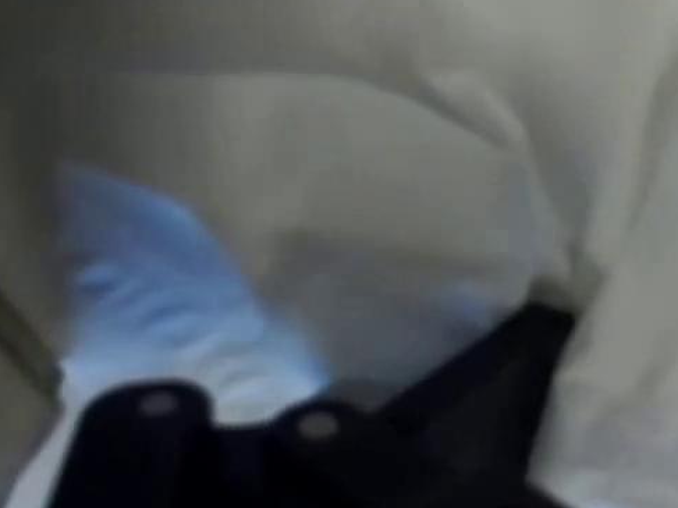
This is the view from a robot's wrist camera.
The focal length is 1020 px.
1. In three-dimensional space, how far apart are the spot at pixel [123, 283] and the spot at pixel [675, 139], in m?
Somewhere around 0.074m.
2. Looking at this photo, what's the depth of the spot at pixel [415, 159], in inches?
It's roughly 5.1in from the lens.
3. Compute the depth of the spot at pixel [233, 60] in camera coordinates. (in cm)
Estimated at 13.2cm.
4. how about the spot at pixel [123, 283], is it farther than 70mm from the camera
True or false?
True
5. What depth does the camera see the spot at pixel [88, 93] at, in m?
It's about 0.133m away.
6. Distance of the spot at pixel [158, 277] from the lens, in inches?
Approximately 5.5in.
